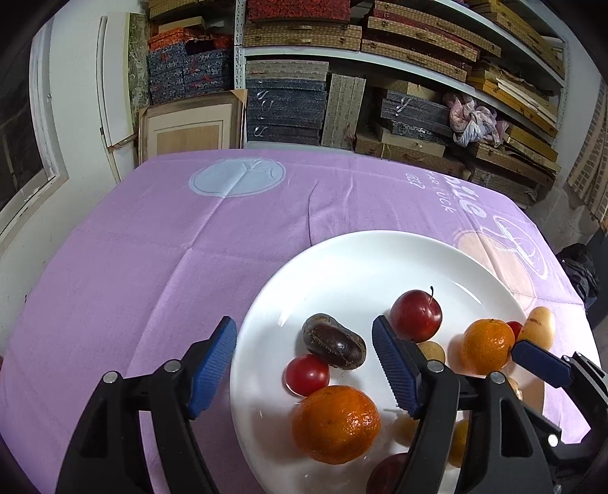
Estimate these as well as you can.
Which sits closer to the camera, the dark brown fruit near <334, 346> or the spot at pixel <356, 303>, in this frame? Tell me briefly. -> Closer: the dark brown fruit near <334, 346>
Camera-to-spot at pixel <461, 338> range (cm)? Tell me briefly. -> It's about 16.7 centimeters away.
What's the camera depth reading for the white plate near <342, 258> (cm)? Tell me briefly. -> That's 19.8 centimeters.
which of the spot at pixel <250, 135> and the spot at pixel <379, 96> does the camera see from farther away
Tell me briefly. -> The spot at pixel <250, 135> is more distant.
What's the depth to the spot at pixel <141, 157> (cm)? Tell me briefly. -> Roughly 100.6 centimeters.
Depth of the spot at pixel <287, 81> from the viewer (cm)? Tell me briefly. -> Roughly 87.1 centimeters.
